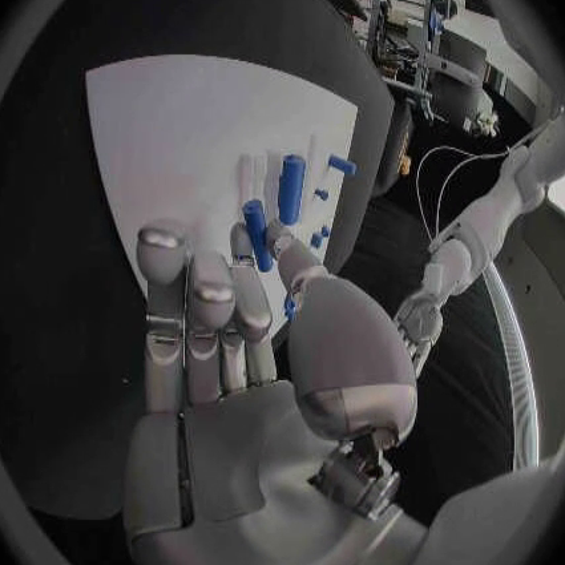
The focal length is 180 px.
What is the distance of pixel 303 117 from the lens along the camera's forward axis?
0.558 feet

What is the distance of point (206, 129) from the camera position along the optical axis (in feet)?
0.336

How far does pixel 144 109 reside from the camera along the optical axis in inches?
2.54

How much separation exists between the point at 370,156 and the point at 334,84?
1.087 ft

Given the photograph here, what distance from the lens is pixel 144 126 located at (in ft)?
0.229

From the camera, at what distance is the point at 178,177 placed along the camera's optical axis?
104 millimetres

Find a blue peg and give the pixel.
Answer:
[255,233]

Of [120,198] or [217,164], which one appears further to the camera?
[217,164]

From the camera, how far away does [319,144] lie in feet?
0.707

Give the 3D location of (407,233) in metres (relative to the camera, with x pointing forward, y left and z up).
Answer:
(1.951, -1.614, 0.501)

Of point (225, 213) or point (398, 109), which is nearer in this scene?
point (225, 213)

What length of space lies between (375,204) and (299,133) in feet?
9.079

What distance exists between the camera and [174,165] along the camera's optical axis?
9.8 centimetres

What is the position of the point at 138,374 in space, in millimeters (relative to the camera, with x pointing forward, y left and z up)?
(142, 151, -79)

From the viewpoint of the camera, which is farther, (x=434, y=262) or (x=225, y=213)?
(x=434, y=262)

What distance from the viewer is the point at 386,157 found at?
116.7 centimetres

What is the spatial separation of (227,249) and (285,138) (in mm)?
111

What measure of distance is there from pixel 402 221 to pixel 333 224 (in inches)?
96.92
